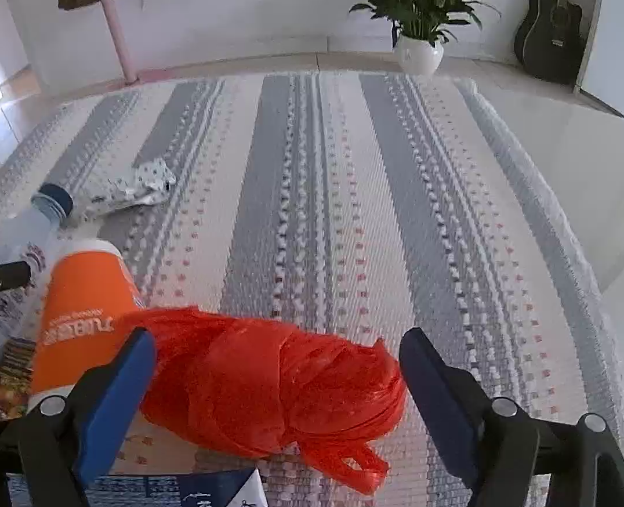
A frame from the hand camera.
Please report the distance between the lens and the surface at (x=239, y=64).
about 139.5 cm
depth from camera for the red bag seen at (x=276, y=382)
about 12.3 cm
How far is the surface at (x=434, y=61) from the surface at (x=128, y=200)?
about 131.7 cm
The surface at (x=235, y=311) or the potted plant seen at (x=421, y=11), farther from camera?
the potted plant seen at (x=421, y=11)
depth from camera for the surface at (x=494, y=306)
about 21.5 cm
From where the camera is, is the surface at (x=242, y=348) the more distant one compared to the surface at (x=128, y=200)? True or false?
false
Depth comparison between the surface at (x=555, y=442) and the surface at (x=434, y=61): which is farther?
the surface at (x=434, y=61)
Measure how far the red bag seen at (x=276, y=382) and the surface at (x=242, y=348) are from each other.
about 1.9 cm
